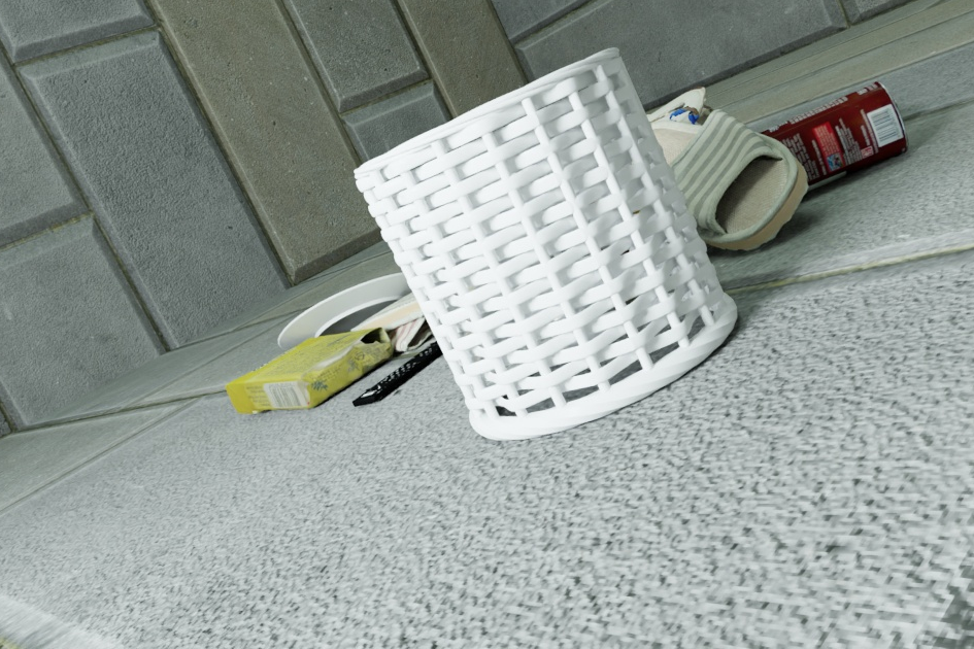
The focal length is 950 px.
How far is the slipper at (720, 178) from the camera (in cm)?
85.1
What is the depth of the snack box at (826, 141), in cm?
85.5
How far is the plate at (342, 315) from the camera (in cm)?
116.2
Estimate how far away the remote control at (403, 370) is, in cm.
89.8
